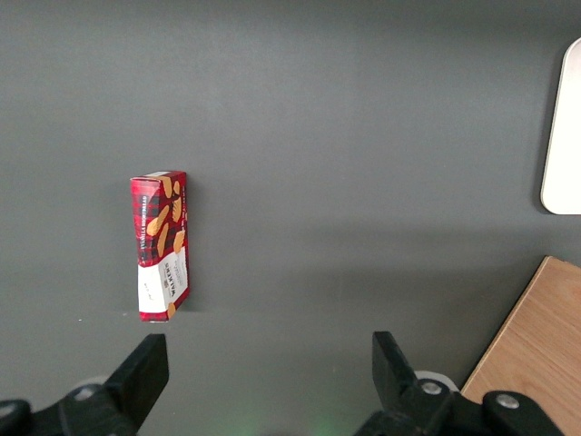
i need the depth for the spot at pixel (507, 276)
Approximately 579 mm.

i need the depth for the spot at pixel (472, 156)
Approximately 530 mm.

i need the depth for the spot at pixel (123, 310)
Approximately 579 mm.

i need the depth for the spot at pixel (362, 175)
Approximately 535 mm.

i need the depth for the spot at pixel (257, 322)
Approximately 593 mm.

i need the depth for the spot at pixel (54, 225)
Approximately 541 mm.

